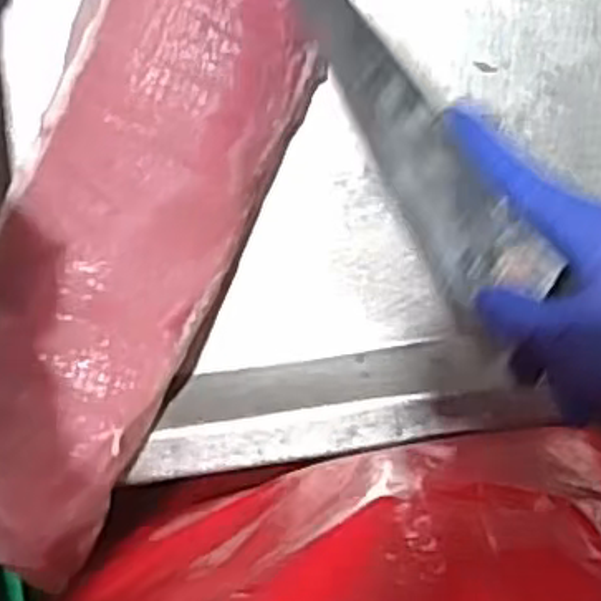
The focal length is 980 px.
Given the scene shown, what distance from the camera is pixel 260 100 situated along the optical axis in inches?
18.79

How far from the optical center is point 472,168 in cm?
40.2

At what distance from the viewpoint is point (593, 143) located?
1.703ft

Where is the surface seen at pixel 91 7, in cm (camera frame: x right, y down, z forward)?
(-10.2, -14.4, 48.4)

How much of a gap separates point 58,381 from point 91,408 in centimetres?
2.0

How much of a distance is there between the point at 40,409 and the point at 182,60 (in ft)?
0.59

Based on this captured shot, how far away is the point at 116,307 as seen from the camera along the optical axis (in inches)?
19.13

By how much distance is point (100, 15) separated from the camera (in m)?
0.48

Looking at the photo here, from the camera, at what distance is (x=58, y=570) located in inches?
19.08

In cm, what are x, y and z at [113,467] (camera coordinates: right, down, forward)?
(-9.0, 8.0, 49.4)

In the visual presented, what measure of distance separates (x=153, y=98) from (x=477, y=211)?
0.558 feet

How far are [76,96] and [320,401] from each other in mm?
200

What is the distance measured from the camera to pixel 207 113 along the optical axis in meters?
0.47

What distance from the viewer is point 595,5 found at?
50.9 centimetres

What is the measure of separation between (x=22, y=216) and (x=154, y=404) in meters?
0.11

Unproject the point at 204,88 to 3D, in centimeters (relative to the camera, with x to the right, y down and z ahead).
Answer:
(-4.6, -10.2, 47.0)

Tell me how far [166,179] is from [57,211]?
0.06 m

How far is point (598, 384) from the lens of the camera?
36.7cm
